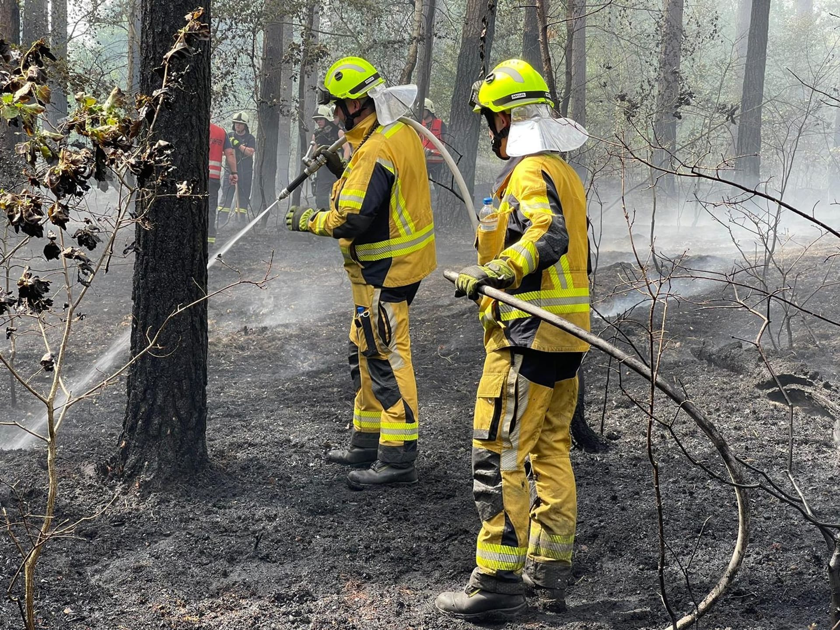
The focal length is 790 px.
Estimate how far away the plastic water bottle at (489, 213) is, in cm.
339.3
